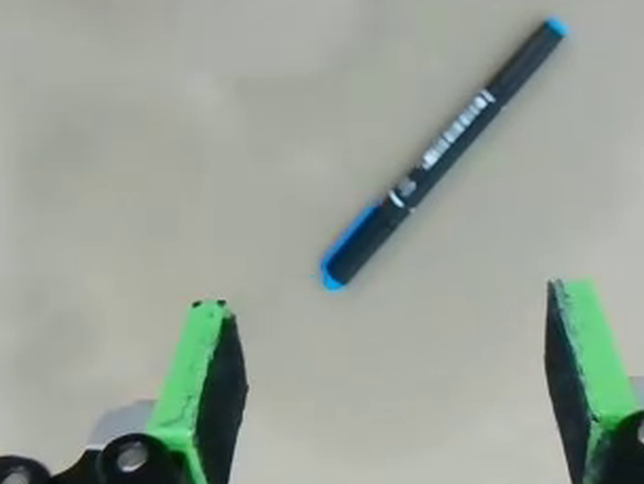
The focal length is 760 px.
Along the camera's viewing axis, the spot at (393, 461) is 34.3 centimetres out.
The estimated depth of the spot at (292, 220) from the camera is 29.4 centimetres.
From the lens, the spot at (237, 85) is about 27.3 centimetres away.
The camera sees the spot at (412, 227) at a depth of 29.0 centimetres.
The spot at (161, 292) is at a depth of 31.4 centimetres.
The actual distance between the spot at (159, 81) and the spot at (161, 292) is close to 8.9 centimetres.
